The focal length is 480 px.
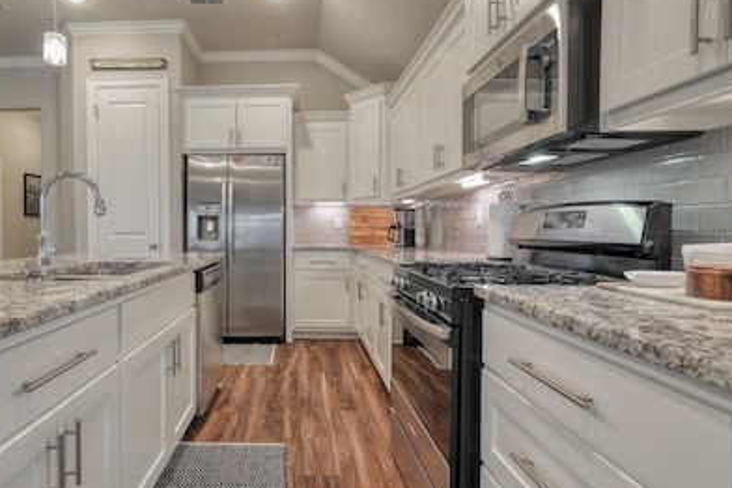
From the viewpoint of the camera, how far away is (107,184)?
3.90 metres

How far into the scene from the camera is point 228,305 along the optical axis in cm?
418

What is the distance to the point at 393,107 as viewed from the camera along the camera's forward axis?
4.06 m

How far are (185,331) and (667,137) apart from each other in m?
1.93

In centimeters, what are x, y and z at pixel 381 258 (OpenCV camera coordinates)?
(7, 9, 312)

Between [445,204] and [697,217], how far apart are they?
249cm

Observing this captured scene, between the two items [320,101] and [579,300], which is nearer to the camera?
[579,300]

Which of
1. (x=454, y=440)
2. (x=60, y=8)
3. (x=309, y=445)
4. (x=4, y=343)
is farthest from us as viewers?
(x=60, y=8)

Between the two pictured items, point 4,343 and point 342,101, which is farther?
point 342,101

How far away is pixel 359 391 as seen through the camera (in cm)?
308

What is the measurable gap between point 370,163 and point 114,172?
2.30 metres

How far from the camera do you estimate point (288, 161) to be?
426cm

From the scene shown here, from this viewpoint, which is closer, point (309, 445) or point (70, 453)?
point (70, 453)

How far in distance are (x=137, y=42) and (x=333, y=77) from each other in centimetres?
200

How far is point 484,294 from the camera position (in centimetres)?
138

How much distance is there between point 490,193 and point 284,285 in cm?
202

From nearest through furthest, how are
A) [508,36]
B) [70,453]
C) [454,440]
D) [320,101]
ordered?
[70,453] < [454,440] < [508,36] < [320,101]

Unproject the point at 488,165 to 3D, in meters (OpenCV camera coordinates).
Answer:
(0.48, -0.33, 2.10)

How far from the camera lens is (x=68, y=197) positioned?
4.05m

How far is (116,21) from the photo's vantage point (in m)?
3.83

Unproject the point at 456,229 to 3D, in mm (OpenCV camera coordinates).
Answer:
(628, -114, 3749)

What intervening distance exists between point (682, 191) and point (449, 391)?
0.91 meters

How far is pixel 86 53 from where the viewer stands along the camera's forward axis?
3.87 m
